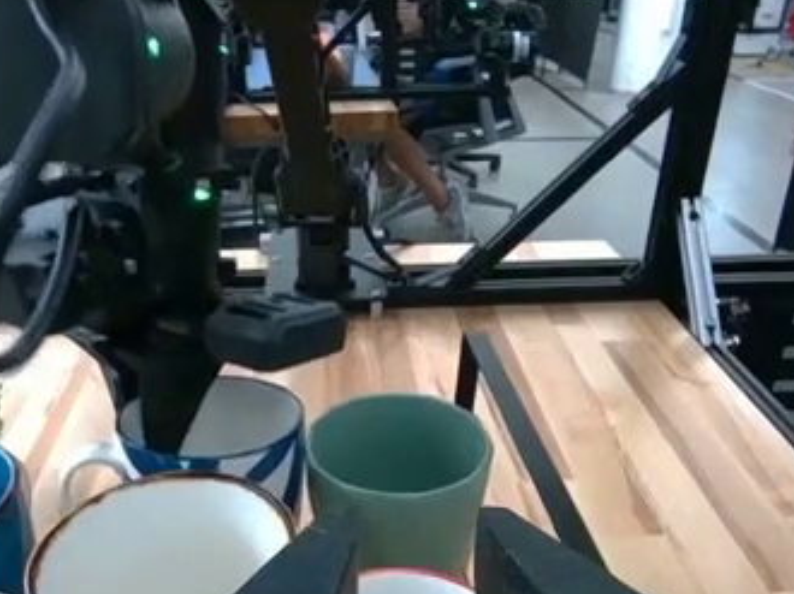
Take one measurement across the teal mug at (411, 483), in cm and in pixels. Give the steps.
Real span ≈ 8.1 cm
Endpoints: (308, 475), (485, 489)
Span in the image = sqrt((485 - 308)^2 + (489 - 475)^2) = 178 px
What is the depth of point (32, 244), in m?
0.290
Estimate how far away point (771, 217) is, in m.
3.176
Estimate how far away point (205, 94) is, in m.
0.320
